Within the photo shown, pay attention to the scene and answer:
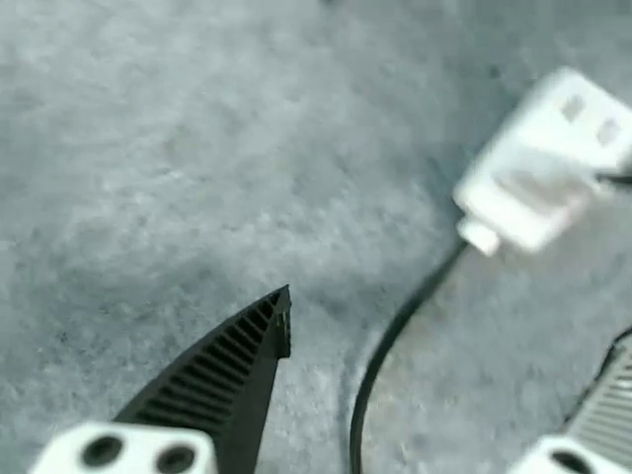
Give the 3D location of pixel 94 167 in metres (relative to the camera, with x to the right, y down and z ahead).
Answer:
(-0.081, -0.026, 0.165)

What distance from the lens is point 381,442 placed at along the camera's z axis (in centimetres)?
16.3

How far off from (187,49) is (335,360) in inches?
4.79

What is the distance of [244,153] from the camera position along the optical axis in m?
0.157

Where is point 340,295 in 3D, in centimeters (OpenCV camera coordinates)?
(0.9, 2.1, 15.9)

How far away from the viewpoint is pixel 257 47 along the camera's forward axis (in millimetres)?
153

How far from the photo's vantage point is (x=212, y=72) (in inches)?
6.12

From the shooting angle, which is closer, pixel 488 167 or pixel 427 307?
pixel 488 167

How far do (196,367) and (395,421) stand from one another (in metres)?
0.095

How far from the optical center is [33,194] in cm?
16.9

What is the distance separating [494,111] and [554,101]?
22mm

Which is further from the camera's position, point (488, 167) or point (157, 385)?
point (488, 167)

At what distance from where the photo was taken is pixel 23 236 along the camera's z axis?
17.1cm

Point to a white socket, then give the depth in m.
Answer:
[543, 173], 0.128 m

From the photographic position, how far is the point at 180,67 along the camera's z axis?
0.514ft

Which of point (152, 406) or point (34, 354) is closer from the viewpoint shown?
point (152, 406)

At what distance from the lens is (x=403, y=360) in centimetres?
15.9

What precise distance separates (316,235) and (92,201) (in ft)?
0.277
